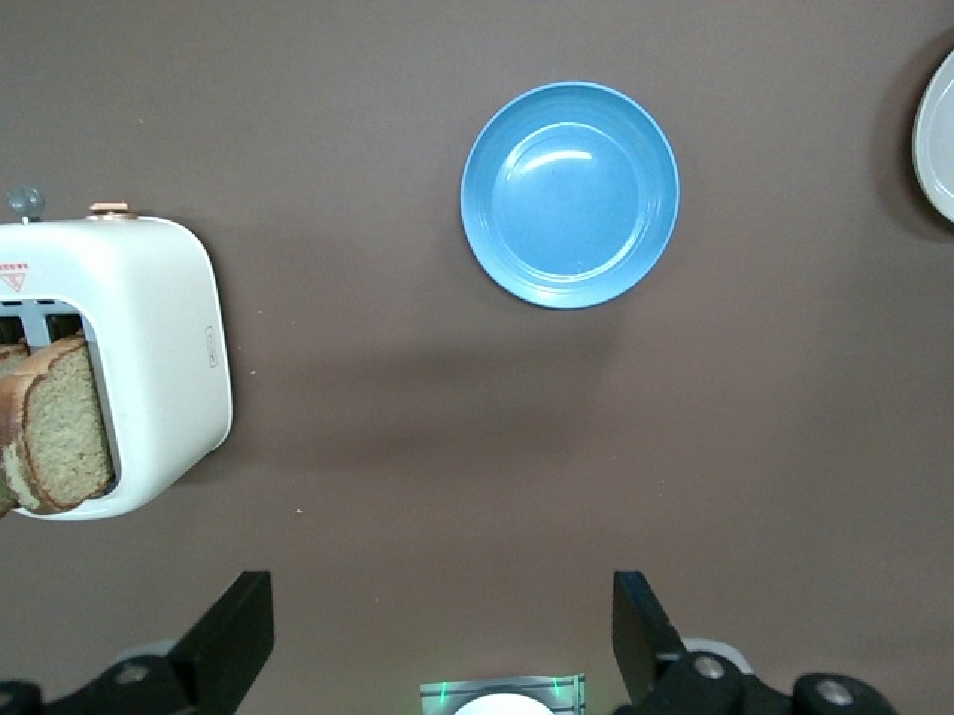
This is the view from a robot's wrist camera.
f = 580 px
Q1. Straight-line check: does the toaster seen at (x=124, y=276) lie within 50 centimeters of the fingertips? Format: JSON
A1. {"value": true}

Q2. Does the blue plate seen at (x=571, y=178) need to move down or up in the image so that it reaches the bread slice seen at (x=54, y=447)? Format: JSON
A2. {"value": "down"}

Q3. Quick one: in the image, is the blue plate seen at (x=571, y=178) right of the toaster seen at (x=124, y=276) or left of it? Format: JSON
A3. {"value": "right"}

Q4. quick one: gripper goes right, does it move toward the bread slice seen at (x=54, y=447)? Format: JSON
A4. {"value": false}

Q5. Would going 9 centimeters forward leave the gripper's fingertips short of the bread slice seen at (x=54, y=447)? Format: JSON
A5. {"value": true}

